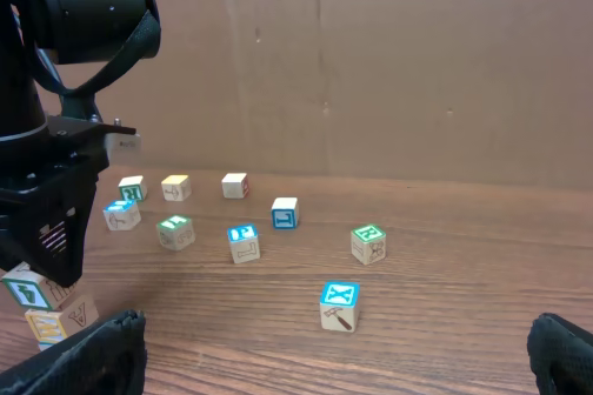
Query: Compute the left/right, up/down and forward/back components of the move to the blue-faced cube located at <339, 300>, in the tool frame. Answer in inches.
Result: left by 0.3 in, down by 5.8 in, forward by 7.3 in
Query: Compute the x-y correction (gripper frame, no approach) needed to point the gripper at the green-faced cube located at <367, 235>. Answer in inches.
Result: right by 0.8 in, down by 5.8 in
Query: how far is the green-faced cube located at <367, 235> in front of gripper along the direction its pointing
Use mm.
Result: 290 mm
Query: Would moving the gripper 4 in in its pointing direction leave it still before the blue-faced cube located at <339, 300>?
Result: yes
